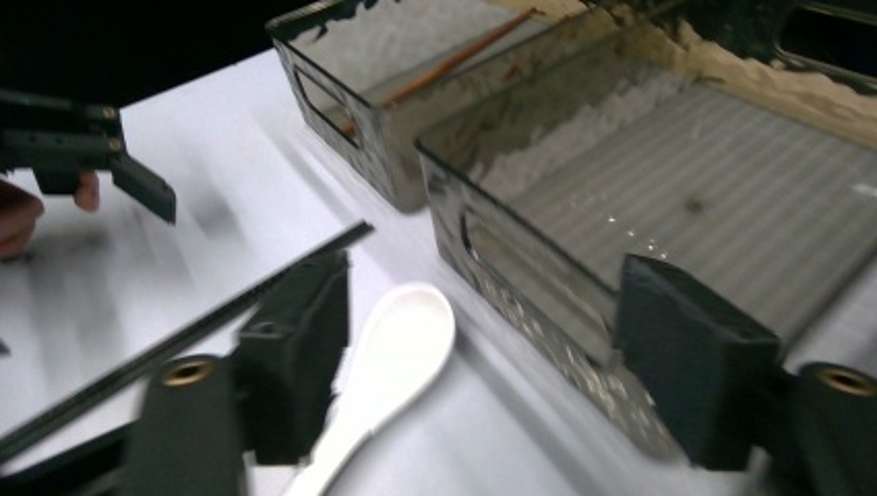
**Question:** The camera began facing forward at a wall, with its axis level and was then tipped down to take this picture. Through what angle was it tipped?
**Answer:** 49°.

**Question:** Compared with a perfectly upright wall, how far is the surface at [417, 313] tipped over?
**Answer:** 71°.

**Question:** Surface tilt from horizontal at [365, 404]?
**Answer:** 3°.

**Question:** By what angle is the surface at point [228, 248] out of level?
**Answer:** 0°.

